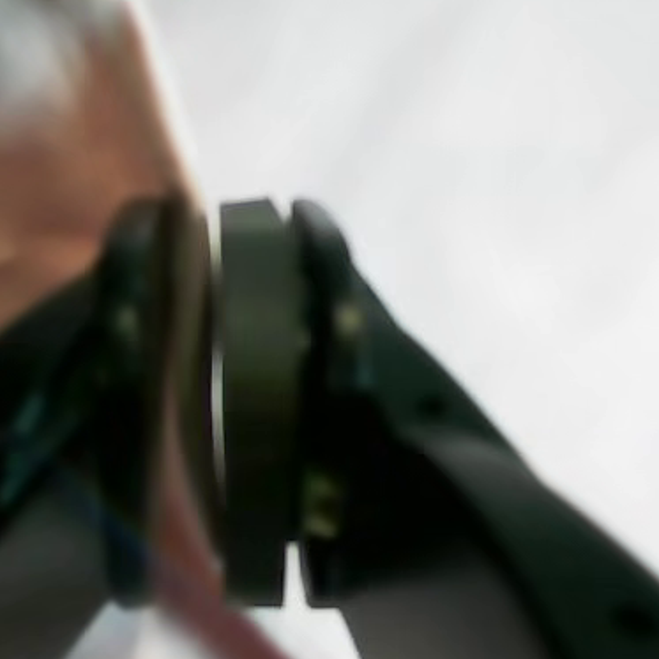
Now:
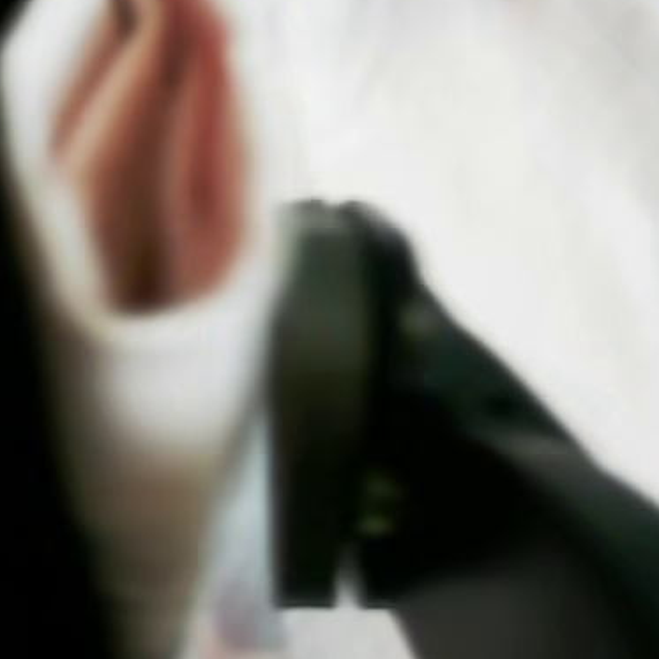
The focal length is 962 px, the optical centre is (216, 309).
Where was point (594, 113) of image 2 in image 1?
hidden
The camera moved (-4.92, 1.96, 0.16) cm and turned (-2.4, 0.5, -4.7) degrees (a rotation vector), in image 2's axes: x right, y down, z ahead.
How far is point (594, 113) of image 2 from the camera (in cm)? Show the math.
Match in image 1: hidden, so can't triangulate
Estimated depth ≈ 14.2 cm
